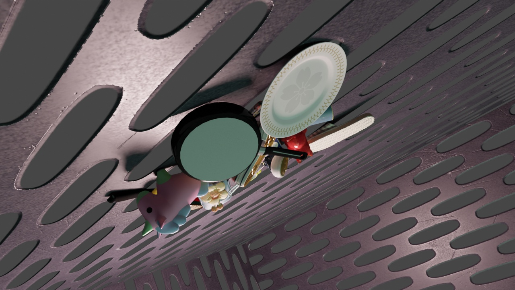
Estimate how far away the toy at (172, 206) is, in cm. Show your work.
Opposite edges: (138, 194), (206, 194)
Real size across the line of sight ≈ 18.3 cm
Apparent size = 206 - 138 = 68 px
Focal length ≈ 370 px
Depth = focal length × real size / apparent size = 370 × 18.3 / 68 = 99.6 cm
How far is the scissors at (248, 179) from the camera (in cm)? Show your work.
Opposite edges: (265, 156), (229, 195)
Real size across the line of sight ≈ 16.7 cm
Apparent size = √((265 - 229)² + (195 - 156)²) = 53 px
Depth = focal length × real size / apparent size = 370 × 16.7 / 53 = 116.6 cm
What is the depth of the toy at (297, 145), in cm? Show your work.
Opposite edges: (290, 136), (301, 162)
Real size across the line of sight ≈ 8.8 cm
Apparent size = √((301 - 290)² + (162 - 136)²) = 28 px
Depth = focal length × real size / apparent size = 370 × 8.8 / 28 = 116.3 cm
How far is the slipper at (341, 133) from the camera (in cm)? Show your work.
Opposite edges: (309, 147), (374, 117)
Real size across the line of sight ≈ 24.2 cm
Apparent size = √((374 - 309)² + (147 - 117)²) = 72 px
Depth = focal length × real size / apparent size = 370 × 24.2 / 72 = 124.4 cm
